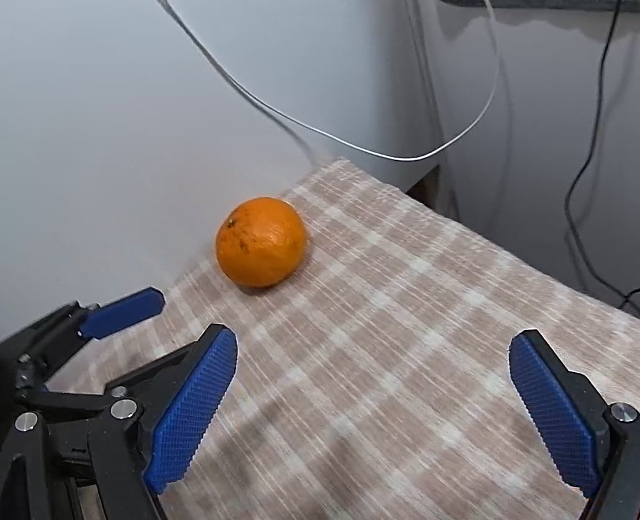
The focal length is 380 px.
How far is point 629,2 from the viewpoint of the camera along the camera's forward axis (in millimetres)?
157

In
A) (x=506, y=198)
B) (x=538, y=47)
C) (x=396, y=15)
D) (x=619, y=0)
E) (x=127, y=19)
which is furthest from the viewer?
(x=506, y=198)

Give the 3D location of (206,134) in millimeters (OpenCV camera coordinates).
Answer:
(-98, -103, 300)

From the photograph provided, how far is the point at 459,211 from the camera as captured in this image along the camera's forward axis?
1.783 ft

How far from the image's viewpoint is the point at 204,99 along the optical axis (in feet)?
0.927

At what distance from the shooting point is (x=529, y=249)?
1.536ft

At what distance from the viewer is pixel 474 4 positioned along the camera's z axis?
0.273 m

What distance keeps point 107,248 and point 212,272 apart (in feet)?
0.319

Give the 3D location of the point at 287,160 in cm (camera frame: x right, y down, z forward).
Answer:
(-3.3, -9.6, 36.3)

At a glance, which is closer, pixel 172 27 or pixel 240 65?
pixel 172 27

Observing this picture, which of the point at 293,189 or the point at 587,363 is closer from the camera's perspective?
the point at 587,363

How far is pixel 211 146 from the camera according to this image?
0.308 meters

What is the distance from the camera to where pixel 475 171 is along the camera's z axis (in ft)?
1.503

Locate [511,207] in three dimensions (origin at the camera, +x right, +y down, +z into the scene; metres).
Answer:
(0.247, -0.066, 0.447)

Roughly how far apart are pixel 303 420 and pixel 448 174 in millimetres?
412

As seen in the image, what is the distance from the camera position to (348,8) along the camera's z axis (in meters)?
0.310

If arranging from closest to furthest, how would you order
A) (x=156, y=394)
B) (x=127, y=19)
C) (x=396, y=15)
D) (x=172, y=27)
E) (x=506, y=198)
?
(x=156, y=394), (x=127, y=19), (x=172, y=27), (x=396, y=15), (x=506, y=198)

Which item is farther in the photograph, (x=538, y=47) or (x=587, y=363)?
(x=538, y=47)

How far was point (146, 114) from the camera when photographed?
0.260 metres

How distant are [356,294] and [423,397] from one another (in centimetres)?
8.8

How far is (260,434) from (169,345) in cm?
11.8

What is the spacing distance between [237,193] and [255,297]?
0.106 meters

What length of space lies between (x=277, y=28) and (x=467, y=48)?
0.199 metres
